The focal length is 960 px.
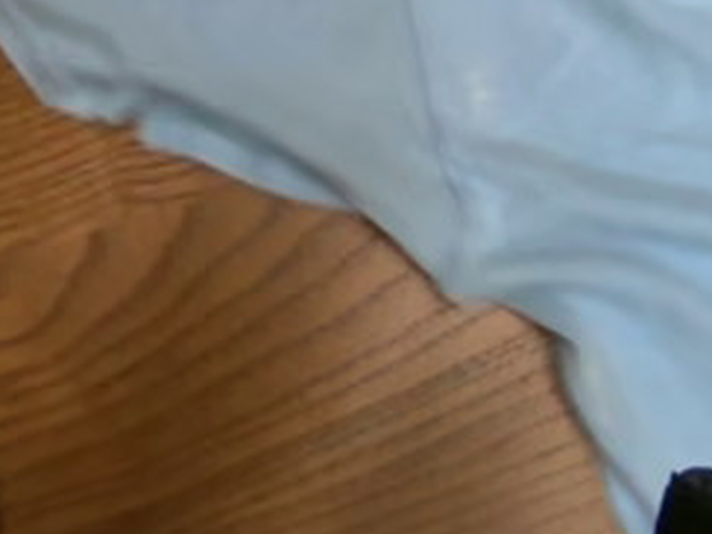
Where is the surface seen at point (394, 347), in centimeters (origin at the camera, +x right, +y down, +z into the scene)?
(1.0, 2.2, 27.5)

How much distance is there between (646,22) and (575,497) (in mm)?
132

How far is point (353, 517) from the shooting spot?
273 mm

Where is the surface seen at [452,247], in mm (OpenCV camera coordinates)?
(26, -6, 275)

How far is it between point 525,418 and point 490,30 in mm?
109

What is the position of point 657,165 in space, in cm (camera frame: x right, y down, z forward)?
(8.2, -2.9, 27.6)

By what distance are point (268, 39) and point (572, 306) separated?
0.114 metres

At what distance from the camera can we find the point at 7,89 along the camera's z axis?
27.9 cm

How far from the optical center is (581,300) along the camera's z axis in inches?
10.81

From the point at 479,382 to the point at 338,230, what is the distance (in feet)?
0.186

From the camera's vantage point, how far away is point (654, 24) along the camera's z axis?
277mm

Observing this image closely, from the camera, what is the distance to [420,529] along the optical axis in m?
0.273

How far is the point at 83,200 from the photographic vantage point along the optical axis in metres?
0.277

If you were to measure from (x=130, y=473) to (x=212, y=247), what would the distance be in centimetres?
6.9

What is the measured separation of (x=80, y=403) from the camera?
275mm

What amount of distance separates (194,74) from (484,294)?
10.5cm

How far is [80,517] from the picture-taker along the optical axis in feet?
0.897

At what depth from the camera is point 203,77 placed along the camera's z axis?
278mm
